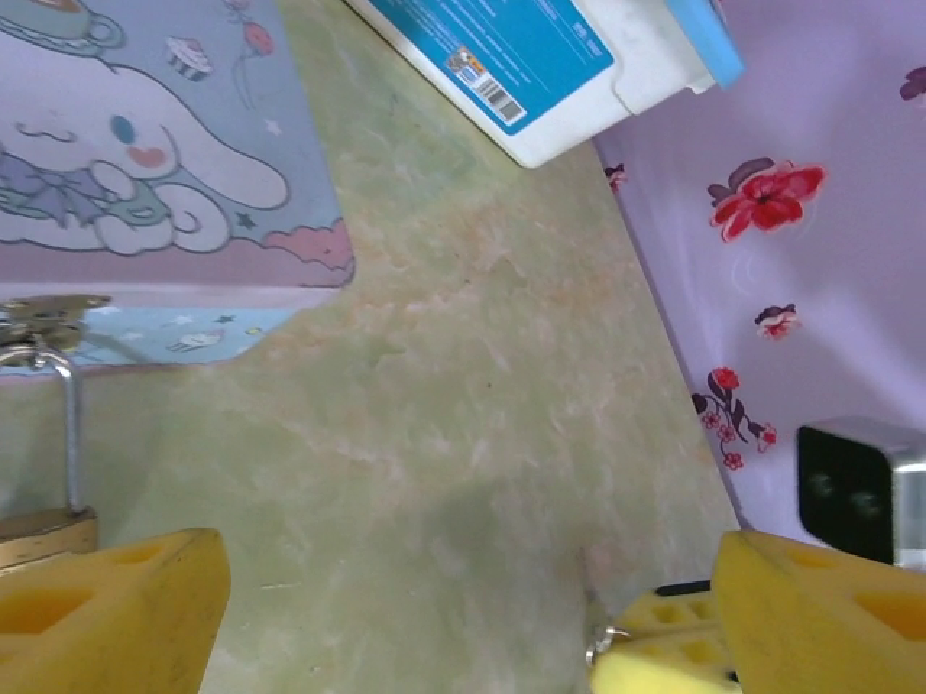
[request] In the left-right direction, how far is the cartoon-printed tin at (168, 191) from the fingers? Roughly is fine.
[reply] 81 mm to the left
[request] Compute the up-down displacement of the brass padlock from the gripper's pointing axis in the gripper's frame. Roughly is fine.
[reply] 41 mm down
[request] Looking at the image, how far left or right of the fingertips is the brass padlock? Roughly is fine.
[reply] 111 mm to the left
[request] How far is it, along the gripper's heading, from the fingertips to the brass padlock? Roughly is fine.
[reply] 32 mm
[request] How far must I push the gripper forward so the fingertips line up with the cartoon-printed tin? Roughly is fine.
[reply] 81 mm
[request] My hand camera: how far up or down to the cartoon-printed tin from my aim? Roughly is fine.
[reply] 35 mm up
